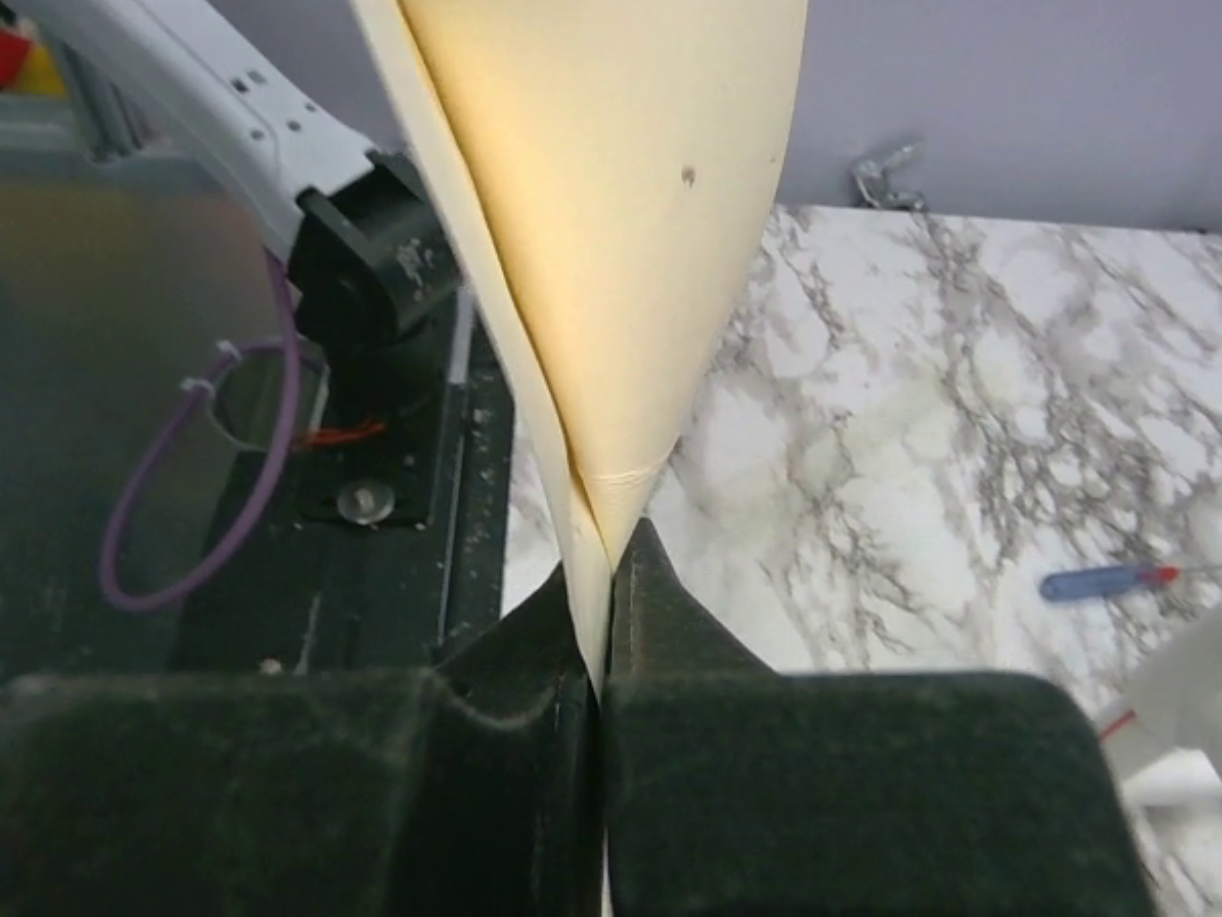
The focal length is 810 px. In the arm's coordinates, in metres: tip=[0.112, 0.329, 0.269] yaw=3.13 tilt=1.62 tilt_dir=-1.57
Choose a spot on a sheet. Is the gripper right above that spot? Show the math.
Sheet: pixel (606, 181)
Going straight down, the gripper lands at: (623, 536)
Offset right in the image ≈ -0.010 m
Offset up in the image ≈ -0.006 m (measured in the arm's xy plane; from this camera angle, the point appears above the landing spot)
Image right, in the arm's axes = (cos(yaw), sin(yaw)) = (cos(3.13), sin(3.13)) = (-1.000, 0.012)
Image up, in the arm's axes = (-sin(yaw), cos(yaw)) = (-0.012, -1.000)
Move = offset right × image right + offset up × image up = -0.010 × (-1.000, 0.012) + (-0.006) × (-0.012, -1.000) = (0.010, 0.006) m
Goal = tip + move = (0.112, 0.329) + (0.010, 0.006) = (0.122, 0.335) m
Length of the move = √(0.010² + 0.006²) = 0.012 m
Lined up (within 0.02 m)? 0.012 < 0.02, so yes
